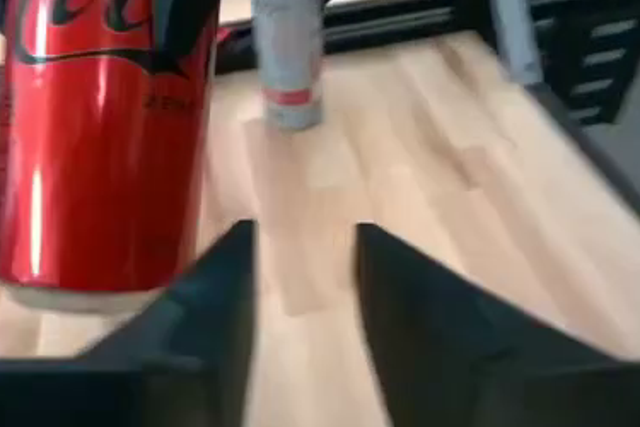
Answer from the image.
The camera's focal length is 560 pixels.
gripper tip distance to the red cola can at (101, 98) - 7.3 centimeters
